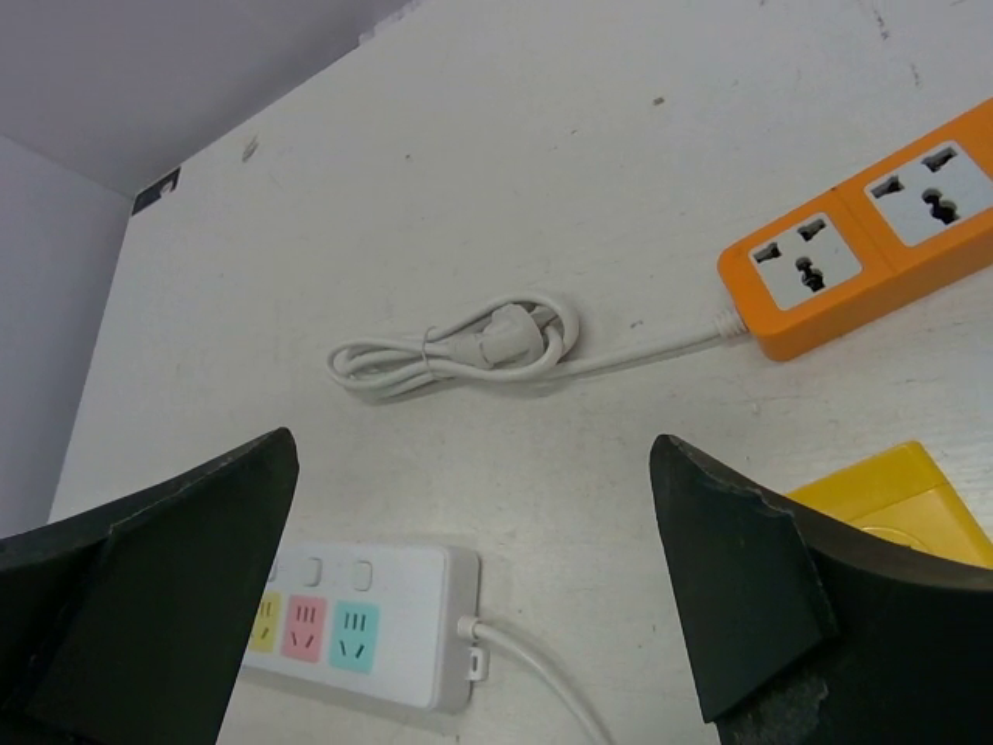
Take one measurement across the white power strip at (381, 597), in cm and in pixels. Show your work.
Actual size ≈ 7.7 cm
Endpoints: (358, 693), (394, 545)
Size in the image = √((394 − 358)² + (693 − 545)²) = 152 px
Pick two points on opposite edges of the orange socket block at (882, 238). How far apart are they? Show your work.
Actual size ≈ 5.5 cm
Endpoints: (850, 179), (916, 298)
Size in the image = √((916 − 850)² + (298 − 179)²) = 136 px
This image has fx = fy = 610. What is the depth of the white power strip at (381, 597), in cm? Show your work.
Distance from the camera = focal length × actual size ÷ size in the image = 610 × 7.7 ÷ 152 = 30.9 cm
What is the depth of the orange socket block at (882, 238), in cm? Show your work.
Distance from the camera = focal length × actual size ÷ size in the image = 610 × 5.5 ÷ 136 = 24.7 cm
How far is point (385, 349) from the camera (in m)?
0.380
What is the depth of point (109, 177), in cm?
80.4
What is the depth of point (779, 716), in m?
0.084
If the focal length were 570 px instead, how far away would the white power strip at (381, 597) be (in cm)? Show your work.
Distance from the camera = focal length × actual size ÷ size in the image = 570 × 7.7 ÷ 152 = 28.9 cm
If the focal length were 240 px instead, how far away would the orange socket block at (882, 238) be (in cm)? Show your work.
Distance from the camera = focal length × actual size ÷ size in the image = 240 × 5.5 ÷ 136 = 9.7 cm
